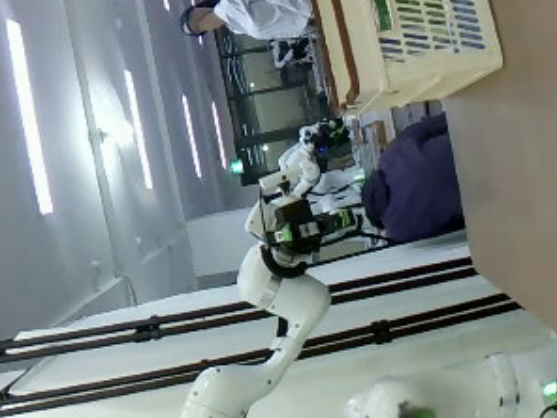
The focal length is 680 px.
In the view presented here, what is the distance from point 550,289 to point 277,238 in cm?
48.0

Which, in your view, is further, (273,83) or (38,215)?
(273,83)

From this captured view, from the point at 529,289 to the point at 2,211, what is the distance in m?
2.654

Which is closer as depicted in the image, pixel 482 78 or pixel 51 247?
pixel 482 78

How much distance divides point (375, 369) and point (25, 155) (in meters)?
2.311

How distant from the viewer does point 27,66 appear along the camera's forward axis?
349.8 centimetres

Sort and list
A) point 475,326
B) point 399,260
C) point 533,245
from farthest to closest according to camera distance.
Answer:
point 399,260 > point 475,326 > point 533,245

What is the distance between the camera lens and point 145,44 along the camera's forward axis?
5.487 meters

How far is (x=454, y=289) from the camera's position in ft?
5.755

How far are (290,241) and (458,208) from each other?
4.096ft

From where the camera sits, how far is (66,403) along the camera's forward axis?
6.028 feet

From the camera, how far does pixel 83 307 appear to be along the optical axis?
3.545 m

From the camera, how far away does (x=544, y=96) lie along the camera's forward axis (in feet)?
2.409

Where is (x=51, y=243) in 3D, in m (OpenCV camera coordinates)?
(-1.187, 0.177, 3.398)

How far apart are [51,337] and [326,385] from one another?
81.7cm

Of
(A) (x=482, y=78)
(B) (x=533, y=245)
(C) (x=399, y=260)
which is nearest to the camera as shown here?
(B) (x=533, y=245)

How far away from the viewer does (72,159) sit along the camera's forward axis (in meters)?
3.824

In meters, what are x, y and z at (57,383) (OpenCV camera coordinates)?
(-0.671, 0.529, 1.931)

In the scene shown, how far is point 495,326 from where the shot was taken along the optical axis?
67.07 inches

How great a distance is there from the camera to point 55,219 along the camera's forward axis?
11.424 ft

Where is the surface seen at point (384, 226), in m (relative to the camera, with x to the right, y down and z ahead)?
(0.378, 0.061, 2.374)

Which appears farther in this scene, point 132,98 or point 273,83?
point 273,83

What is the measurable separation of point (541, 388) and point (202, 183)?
531.0 centimetres
